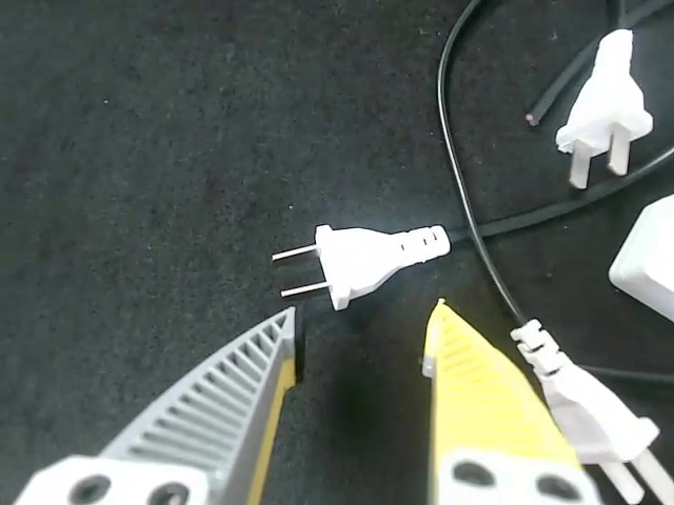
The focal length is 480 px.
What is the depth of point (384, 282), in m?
0.15
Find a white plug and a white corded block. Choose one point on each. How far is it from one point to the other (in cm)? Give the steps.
White plug: at (609, 118), depth: about 13.6 cm
White corded block: at (642, 268), depth: about 12.9 cm
Gap in the image plane: about 4.3 cm
Depth gap = 13.6 - 12.9 = 0.7 cm
Straight-line distance = sqrt(gap in the image plane^2 + depth gap^2) = sqrt(4.3^2 + 0.7^2) = 4.4 cm
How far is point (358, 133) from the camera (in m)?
0.16
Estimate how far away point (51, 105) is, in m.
0.17
